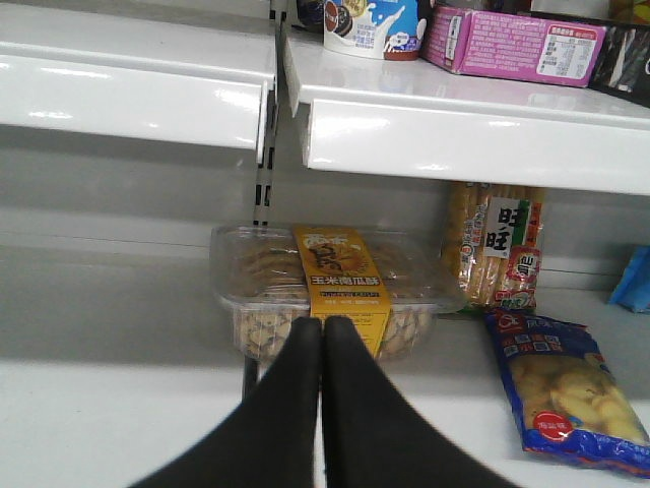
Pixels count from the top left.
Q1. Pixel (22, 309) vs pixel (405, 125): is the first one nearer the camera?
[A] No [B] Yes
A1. A

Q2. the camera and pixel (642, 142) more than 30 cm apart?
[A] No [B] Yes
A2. A

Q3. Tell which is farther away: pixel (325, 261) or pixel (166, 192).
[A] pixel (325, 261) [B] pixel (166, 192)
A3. B

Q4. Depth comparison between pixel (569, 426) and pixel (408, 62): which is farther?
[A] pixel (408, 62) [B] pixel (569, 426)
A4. B

